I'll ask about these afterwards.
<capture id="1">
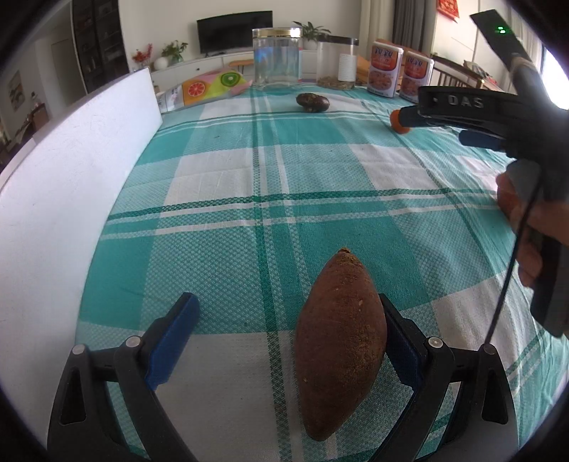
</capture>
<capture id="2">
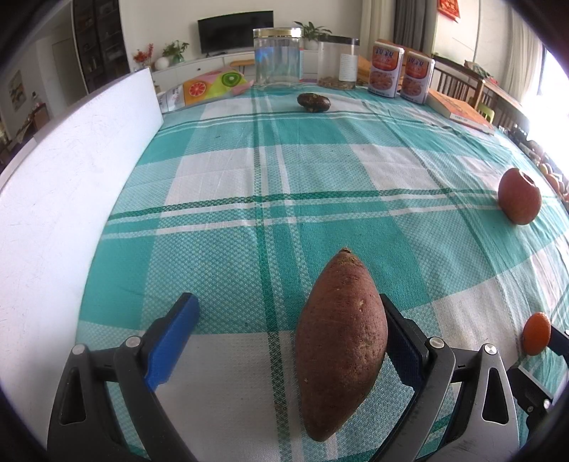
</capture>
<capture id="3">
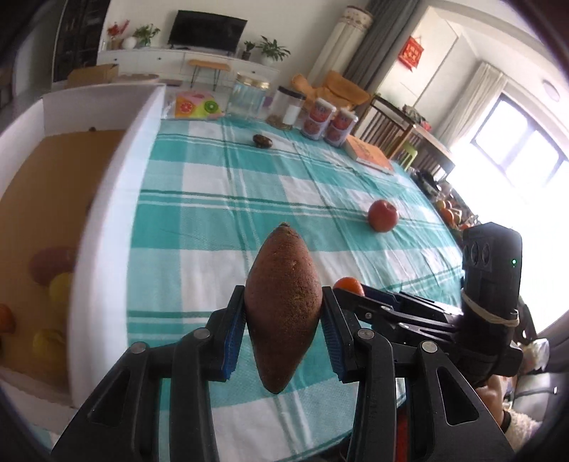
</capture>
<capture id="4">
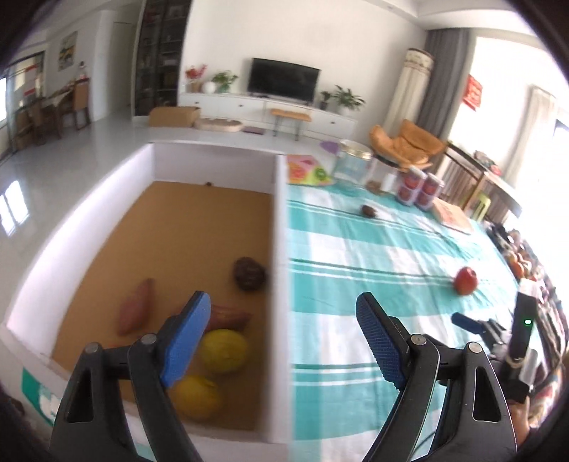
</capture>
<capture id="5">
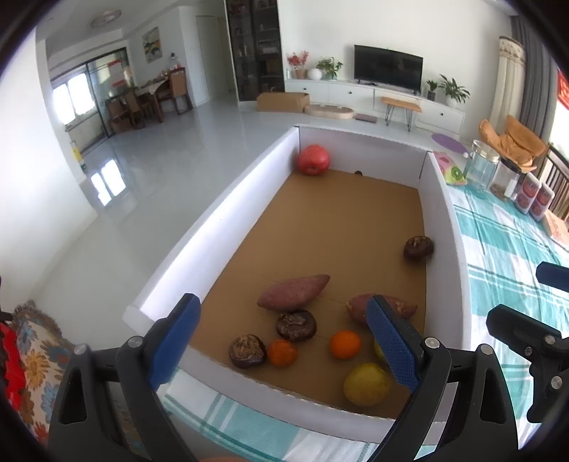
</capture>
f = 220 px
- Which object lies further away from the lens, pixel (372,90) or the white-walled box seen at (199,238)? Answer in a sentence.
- Comparing how far pixel (372,90) and the white-walled box seen at (199,238) are from the camera, the farther is pixel (372,90).
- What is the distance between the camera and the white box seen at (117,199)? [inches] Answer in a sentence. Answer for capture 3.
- The white box seen at (117,199) lies at roughly 5.8 inches from the camera.
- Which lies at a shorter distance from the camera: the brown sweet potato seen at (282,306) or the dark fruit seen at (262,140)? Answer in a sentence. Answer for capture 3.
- Comparing the brown sweet potato seen at (282,306) with the dark fruit seen at (262,140), the nearer to the camera is the brown sweet potato.
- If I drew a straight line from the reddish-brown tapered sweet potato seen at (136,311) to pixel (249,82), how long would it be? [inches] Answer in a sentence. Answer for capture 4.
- The reddish-brown tapered sweet potato seen at (136,311) and pixel (249,82) are 114.7 inches apart.
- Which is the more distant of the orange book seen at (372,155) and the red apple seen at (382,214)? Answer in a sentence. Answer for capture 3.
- As for the orange book seen at (372,155) and the red apple seen at (382,214), the farther away is the orange book.
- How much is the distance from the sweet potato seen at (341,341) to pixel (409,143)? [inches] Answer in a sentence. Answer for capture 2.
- Taking depth into account, the sweet potato seen at (341,341) and pixel (409,143) are 10.1 inches apart.
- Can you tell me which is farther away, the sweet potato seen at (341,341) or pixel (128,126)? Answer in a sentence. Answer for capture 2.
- Between the sweet potato seen at (341,341) and pixel (128,126), the one lying at greater depth is pixel (128,126).
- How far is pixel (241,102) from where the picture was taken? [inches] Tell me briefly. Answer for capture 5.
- The z-distance from the camera to pixel (241,102) is 112.4 inches.
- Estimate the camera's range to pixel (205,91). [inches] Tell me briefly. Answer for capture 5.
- The z-distance from the camera to pixel (205,91) is 131.2 inches.
